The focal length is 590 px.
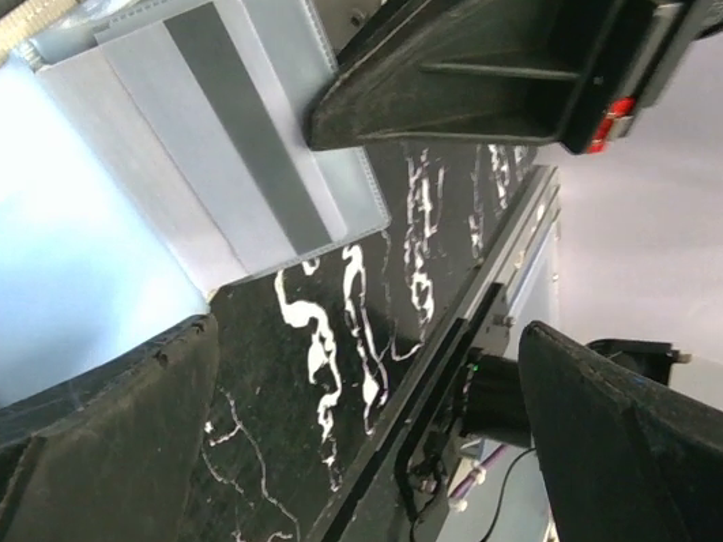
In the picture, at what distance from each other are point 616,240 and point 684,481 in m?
0.614

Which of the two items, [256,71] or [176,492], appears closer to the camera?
[176,492]

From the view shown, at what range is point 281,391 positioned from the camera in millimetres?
256

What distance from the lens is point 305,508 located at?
0.932 feet

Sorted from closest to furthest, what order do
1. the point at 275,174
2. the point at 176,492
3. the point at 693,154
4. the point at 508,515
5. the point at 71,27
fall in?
the point at 176,492 < the point at 71,27 < the point at 275,174 < the point at 693,154 < the point at 508,515

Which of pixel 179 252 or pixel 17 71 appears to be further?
pixel 179 252

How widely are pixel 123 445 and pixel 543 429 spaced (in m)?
0.085

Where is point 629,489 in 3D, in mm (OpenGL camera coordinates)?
(40, -32, -86)

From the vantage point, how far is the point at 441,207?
15.02 inches

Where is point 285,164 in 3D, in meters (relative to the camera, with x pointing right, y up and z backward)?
(-0.022, 0.031, -0.172)

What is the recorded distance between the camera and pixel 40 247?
0.462 feet

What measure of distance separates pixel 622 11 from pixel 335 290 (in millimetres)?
171

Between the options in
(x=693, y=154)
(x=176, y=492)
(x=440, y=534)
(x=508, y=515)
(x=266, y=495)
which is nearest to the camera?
(x=176, y=492)

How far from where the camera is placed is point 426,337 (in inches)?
15.20

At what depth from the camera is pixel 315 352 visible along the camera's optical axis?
0.275 metres

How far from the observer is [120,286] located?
16.3cm

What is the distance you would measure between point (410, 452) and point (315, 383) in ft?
0.416

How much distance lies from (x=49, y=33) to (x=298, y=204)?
0.078 m

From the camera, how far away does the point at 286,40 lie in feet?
0.489

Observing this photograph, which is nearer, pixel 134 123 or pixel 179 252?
pixel 134 123

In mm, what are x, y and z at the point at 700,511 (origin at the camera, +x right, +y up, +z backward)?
(39, -28, -67)

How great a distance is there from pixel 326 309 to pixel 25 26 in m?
0.169

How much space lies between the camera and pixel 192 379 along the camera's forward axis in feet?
0.437
